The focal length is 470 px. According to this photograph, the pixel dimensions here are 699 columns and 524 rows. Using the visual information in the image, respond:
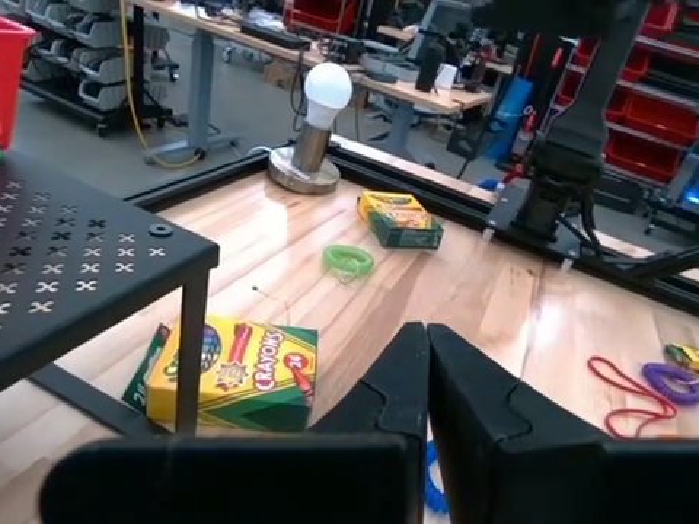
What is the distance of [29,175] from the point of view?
0.23 meters

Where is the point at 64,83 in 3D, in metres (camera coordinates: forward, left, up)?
(2.801, 1.615, 1.017)

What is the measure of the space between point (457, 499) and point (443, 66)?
85.10 inches

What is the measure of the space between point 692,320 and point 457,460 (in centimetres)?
61.5

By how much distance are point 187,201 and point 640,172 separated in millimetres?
4185

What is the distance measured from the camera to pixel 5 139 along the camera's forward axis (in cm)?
22.9

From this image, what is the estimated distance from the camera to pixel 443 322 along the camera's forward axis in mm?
434

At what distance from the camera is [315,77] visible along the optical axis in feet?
1.88

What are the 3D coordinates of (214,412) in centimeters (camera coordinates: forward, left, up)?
(28.4, 7.9, -8.9)

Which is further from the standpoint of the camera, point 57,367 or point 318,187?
point 318,187

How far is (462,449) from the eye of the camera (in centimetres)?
7.1

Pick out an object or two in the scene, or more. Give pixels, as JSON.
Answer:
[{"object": "green band", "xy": [348, 261]}]

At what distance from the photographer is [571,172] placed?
0.55 meters

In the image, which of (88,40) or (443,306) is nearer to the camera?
(443,306)

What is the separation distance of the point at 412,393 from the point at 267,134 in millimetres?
3325

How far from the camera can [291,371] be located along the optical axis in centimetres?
30.3

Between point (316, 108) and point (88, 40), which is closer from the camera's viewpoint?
point (316, 108)

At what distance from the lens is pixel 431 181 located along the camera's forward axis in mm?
712
